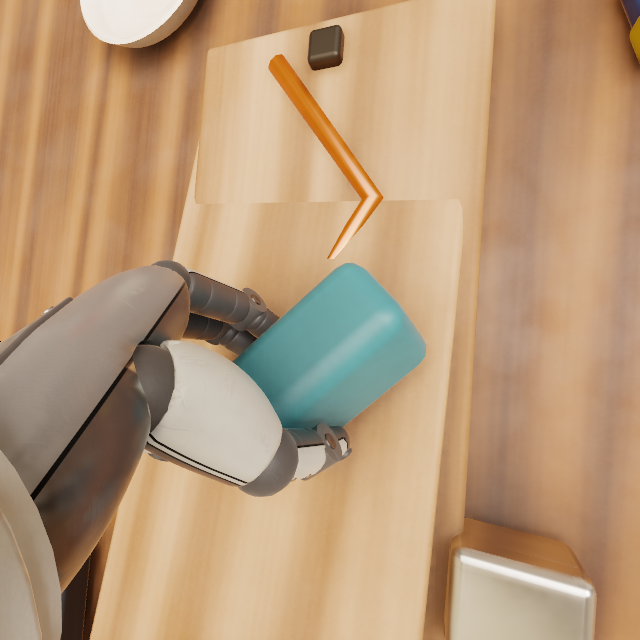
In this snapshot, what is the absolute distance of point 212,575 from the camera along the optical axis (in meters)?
0.165

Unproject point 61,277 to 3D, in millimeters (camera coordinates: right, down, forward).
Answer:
(-201, -33, 276)

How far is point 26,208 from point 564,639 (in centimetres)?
42.6

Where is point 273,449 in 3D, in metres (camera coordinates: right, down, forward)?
(-0.011, 0.032, 0.087)

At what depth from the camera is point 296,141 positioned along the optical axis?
0.189 meters

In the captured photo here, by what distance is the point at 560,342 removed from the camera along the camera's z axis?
161mm

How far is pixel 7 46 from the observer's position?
0.318 metres

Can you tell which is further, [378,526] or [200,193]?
[200,193]

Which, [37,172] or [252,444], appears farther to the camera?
[37,172]

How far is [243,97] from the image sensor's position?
0.203 meters

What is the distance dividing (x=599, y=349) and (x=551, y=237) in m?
0.054

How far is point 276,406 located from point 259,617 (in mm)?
112

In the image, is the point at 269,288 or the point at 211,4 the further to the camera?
the point at 211,4

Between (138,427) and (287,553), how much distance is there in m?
0.127

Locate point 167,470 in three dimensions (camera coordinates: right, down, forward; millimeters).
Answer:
(-79, 78, 183)

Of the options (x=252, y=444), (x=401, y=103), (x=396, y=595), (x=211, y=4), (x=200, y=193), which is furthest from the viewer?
(x=211, y=4)

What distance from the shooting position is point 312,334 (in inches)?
4.49

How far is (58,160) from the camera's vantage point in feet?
0.936

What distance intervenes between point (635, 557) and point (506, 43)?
0.241 meters

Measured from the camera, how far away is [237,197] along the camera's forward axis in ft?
0.656

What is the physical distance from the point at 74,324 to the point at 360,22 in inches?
7.94

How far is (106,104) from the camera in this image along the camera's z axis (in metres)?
0.270

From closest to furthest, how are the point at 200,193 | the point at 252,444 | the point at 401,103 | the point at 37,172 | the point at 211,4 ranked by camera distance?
the point at 252,444 < the point at 401,103 < the point at 200,193 < the point at 211,4 < the point at 37,172
